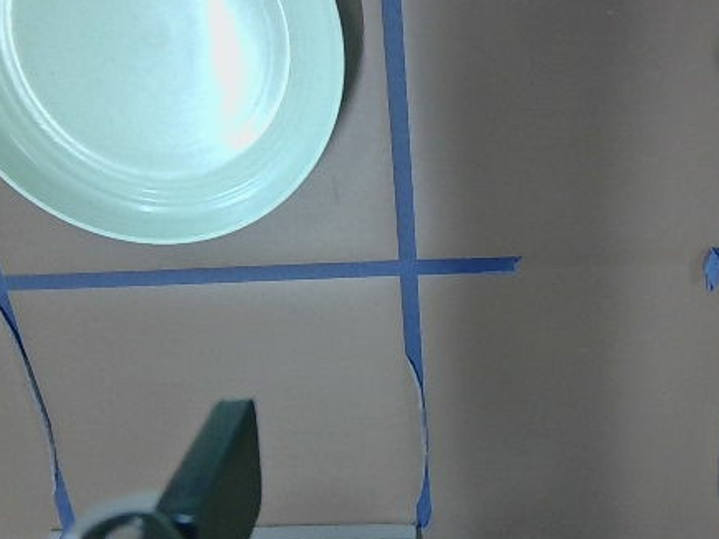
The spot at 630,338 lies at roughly 44.1 cm from the camera.
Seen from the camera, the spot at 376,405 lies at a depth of 48.1 cm.
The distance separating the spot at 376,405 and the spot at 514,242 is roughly 13.8 cm.
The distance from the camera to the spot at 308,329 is 46.0 cm.
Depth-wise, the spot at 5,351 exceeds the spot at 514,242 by 6.8 cm.
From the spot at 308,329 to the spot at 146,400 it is 11.6 cm.
